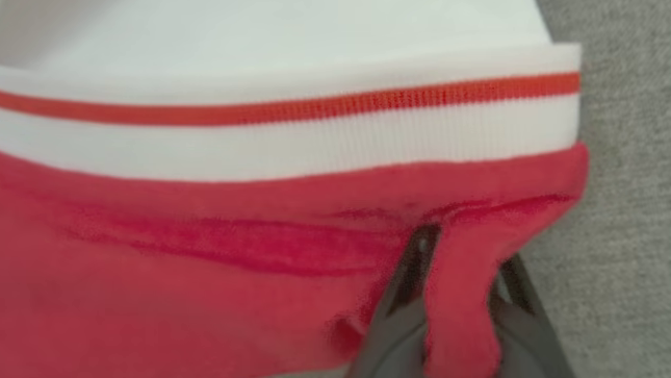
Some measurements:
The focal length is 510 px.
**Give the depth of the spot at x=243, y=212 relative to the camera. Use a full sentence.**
The spot at x=243, y=212 lies at roughly 9.5 centimetres from the camera.

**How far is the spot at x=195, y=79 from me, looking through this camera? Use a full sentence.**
By my estimate, the spot at x=195, y=79 is 9.7 centimetres from the camera.

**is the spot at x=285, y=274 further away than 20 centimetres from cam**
No

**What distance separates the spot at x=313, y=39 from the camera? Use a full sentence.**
The scene depth at the spot at x=313, y=39 is 9.2 centimetres.

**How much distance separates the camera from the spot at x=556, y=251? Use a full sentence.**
In camera coordinates, the spot at x=556, y=251 has a depth of 8.8 centimetres.

